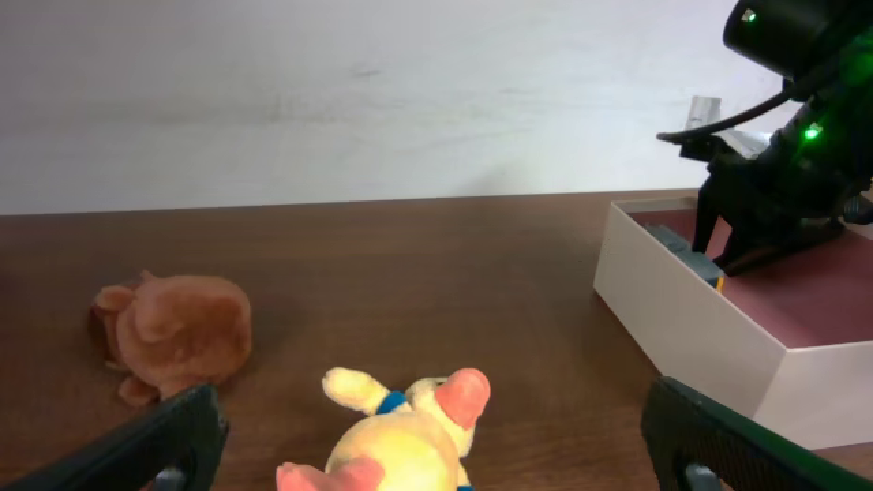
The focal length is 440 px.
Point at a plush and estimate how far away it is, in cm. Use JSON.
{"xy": [173, 319], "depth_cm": 28.8}
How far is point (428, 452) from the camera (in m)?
0.208
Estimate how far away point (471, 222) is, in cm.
54.9
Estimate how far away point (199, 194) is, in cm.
57.5
